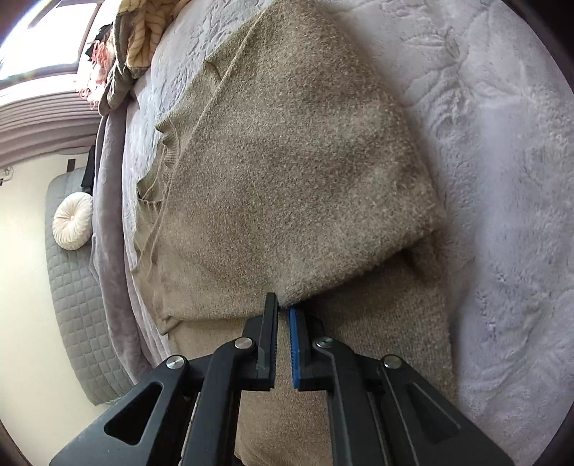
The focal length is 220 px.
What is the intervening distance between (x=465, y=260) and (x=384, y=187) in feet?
0.15

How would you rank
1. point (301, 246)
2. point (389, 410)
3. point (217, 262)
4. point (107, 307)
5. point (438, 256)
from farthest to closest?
point (107, 307)
point (217, 262)
point (301, 246)
point (438, 256)
point (389, 410)

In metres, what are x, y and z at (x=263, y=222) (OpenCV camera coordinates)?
(-0.010, -0.011, 0.110)

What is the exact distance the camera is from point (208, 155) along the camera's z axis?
131mm

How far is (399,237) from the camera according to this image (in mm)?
64

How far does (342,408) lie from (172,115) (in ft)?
0.81

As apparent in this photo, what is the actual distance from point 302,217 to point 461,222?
0.07 meters

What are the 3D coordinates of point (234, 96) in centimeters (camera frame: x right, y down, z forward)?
(-2.9, -8.7, 10.6)

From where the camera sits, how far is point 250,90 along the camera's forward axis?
0.10 meters

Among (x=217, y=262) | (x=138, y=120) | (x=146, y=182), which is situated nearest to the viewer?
(x=217, y=262)

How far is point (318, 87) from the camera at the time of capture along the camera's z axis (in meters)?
0.07

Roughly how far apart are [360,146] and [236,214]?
79mm

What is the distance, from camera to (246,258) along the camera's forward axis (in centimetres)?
12.5

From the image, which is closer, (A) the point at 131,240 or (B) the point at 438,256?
(B) the point at 438,256

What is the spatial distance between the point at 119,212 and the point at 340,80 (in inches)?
24.32

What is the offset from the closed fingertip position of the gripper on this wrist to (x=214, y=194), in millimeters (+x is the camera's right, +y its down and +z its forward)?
(-45, -69, 5)

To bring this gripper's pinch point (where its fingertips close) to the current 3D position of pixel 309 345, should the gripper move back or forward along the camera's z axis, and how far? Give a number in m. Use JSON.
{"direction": "back", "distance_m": 0.051}

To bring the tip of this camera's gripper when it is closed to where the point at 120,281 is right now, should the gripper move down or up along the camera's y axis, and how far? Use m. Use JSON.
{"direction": "down", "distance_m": 0.070}

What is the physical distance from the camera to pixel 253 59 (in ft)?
0.30

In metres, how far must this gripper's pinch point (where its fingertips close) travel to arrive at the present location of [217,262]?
0.06

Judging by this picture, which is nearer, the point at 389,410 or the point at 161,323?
the point at 389,410

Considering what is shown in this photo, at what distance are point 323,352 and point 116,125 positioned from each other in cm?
68.5

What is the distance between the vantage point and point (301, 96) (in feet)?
0.26

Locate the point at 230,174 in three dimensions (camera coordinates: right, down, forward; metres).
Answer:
(-0.030, -0.040, 0.119)

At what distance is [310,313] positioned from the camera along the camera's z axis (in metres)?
0.11

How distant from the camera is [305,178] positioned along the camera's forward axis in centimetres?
8.7

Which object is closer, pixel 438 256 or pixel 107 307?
pixel 438 256
